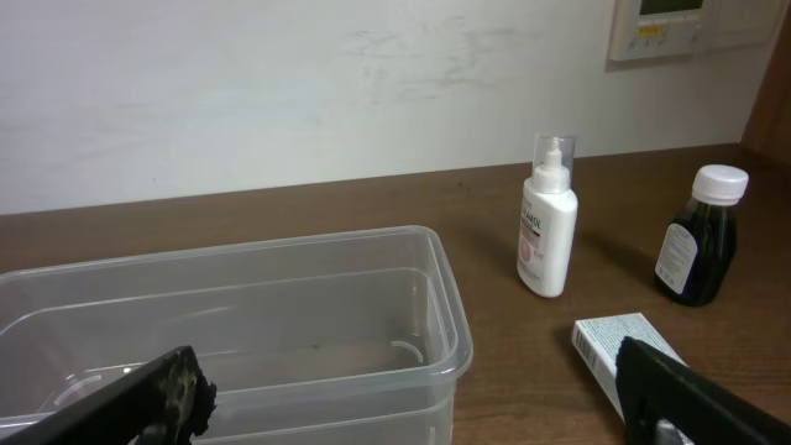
my fingertips and the white cap located at (719, 186), less than 700 millimeters apart? yes
How far must the arm move sideways so the gripper is aligned with the white pump bottle located at (548, 225)? In mm, please. Use signs: + is right. 123
Determine the axial distance between the fingertips and the white pump bottle located at (548, 225). In mm, please. 219
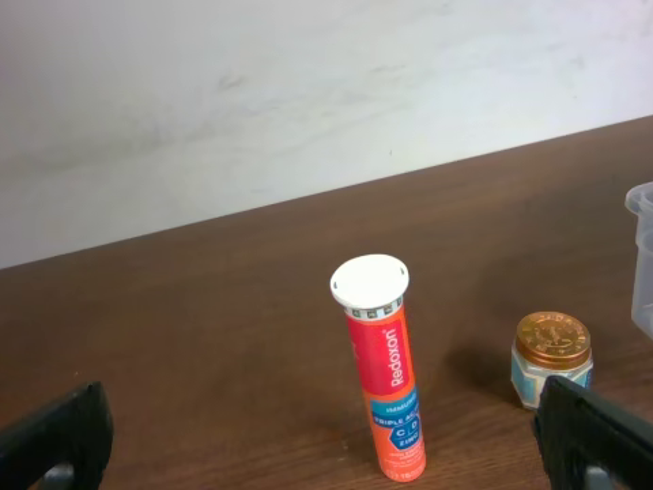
my fingertips and the jar located at (550, 357), less than 400 millimeters apart? yes
How far must the arm move sideways so the gripper is aligned with the tube located at (384, 368)? In mm, please. Use signs: + is right. 25
Determine the axial distance between the fingertips and the tube located at (384, 368). In mm, please. 81
